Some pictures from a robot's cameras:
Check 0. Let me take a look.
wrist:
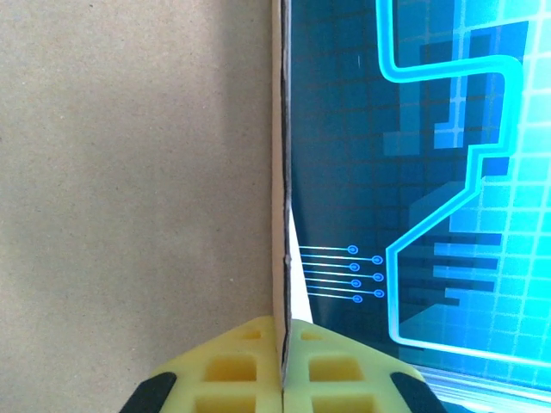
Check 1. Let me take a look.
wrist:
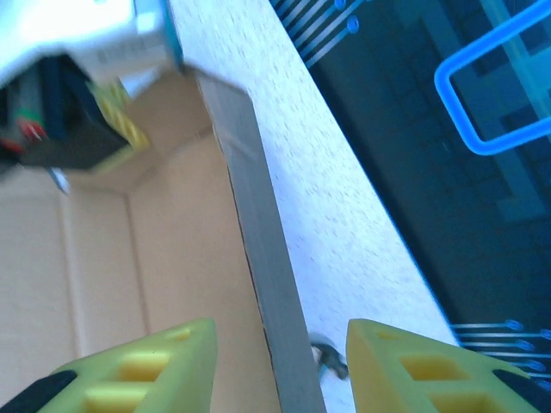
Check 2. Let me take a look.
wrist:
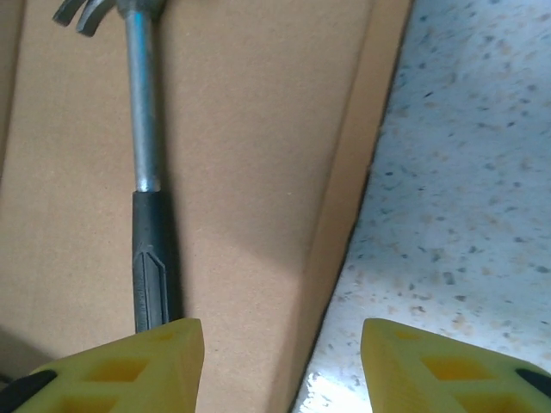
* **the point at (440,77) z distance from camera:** 114mm
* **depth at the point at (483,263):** 113mm
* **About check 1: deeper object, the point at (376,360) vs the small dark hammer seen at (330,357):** the small dark hammer seen at (330,357)
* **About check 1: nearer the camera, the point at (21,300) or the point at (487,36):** the point at (21,300)
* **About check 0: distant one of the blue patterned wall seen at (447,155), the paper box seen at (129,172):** the blue patterned wall
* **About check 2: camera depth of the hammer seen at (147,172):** 136mm
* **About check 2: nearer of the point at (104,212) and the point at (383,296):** the point at (383,296)
